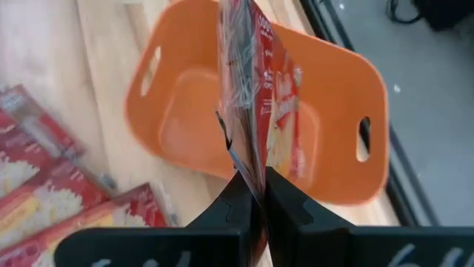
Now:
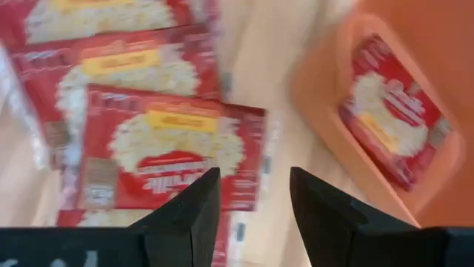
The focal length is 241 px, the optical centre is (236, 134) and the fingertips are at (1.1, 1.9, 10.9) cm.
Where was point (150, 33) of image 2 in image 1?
[20, 190]
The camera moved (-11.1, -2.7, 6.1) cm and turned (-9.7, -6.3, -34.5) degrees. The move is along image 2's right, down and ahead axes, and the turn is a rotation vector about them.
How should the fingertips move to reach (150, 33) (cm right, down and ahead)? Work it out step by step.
Match in image 1: (20, 190)
Lens distortion: small
Corrected for the turn = (20, 190) rotated by (9.7, 6.3, 34.5) degrees = (76, 33)
Shift in x = 76 - 150 = -74 px
Pixels from centre = 76 - 236 = -160 px
Depth = (focal length * move right - pixels from centre * move ahead) / shift = (241 * (-11.1) - (-160) * 6.1) / (-74) = (-2675.1 - (-976)) / (-74) = -1699.1 / (-74) = 23.0 cm
Right of the camera = (x - centre x) * depth / focal length = (150 - 236) * 23.0 / 241 = -8.2 cm
Down from the camera = (y - centre y) * depth / focal length = (33 - 134) * 23.0 / 241 = -9.6 cm
Offset = (right, down, depth) - fingertips = (-8.2, -9.6, 23.0) - (1.1, 1.9, 10.9) = (-9.3, -11.5, 12.1) cm
If I closed now, would that point be between the fingertips? no
